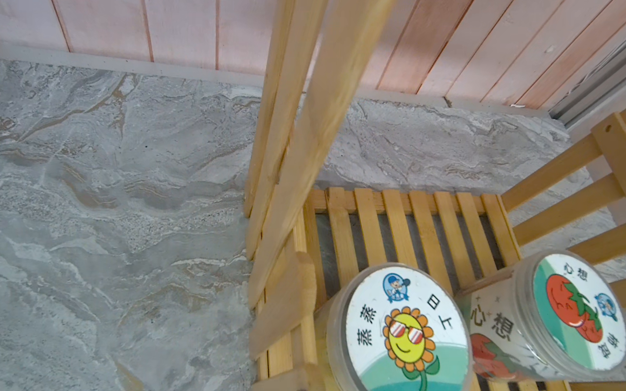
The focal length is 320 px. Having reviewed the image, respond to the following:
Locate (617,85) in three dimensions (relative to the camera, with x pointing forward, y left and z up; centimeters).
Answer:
(48.7, -44.8, 14.9)

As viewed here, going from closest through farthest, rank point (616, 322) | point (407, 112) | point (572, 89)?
point (616, 322) → point (407, 112) → point (572, 89)

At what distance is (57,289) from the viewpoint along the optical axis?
22.7 centimetres

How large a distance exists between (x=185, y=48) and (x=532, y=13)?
1.292ft

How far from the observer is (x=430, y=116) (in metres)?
0.43

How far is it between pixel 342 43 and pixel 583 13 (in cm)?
48.3

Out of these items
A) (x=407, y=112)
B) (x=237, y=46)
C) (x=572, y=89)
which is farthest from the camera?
(x=572, y=89)

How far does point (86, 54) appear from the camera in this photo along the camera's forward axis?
34.2cm

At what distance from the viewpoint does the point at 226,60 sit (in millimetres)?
376

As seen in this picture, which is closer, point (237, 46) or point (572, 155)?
point (572, 155)

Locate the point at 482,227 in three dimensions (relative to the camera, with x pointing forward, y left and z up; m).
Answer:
(0.334, -0.177, -0.033)

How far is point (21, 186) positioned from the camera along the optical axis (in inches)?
10.02

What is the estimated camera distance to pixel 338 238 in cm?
27.9

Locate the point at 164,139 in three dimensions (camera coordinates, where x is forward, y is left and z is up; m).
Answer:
(0.309, 0.137, 0.046)

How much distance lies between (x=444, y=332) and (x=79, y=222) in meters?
0.27

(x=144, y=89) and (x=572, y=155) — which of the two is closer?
(x=572, y=155)

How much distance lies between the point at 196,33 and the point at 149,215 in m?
0.19

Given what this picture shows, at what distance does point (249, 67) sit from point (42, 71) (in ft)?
0.62

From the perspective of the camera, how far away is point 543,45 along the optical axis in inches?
17.05

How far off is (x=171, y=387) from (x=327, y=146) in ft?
0.68

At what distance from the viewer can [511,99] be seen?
1.646ft

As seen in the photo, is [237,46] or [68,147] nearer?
[68,147]

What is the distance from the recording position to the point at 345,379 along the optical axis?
0.15m
